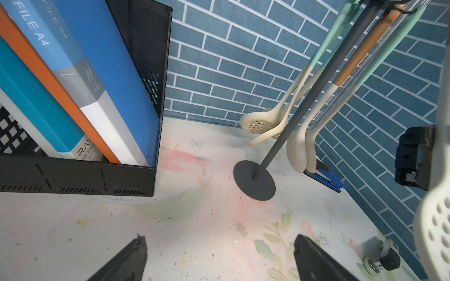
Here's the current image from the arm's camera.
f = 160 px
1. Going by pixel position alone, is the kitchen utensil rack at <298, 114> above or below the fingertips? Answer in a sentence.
In the shot, the kitchen utensil rack at <298, 114> is above the fingertips.
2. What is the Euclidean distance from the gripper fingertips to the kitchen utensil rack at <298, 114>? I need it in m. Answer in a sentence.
The separation between the fingertips and the kitchen utensil rack at <298, 114> measures 0.320 metres.
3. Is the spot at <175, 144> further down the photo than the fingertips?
No.
